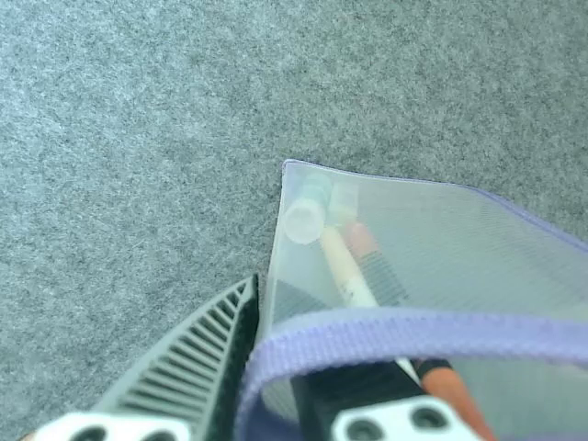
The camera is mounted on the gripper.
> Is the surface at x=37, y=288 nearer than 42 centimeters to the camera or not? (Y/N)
Y
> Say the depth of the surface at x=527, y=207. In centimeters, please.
31.9 centimeters
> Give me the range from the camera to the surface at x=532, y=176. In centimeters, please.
32.1 centimeters
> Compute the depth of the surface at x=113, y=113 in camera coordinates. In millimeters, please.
257 millimeters
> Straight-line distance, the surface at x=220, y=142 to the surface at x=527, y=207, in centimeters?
23.5 centimeters
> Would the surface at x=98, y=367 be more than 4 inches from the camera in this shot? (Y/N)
Y
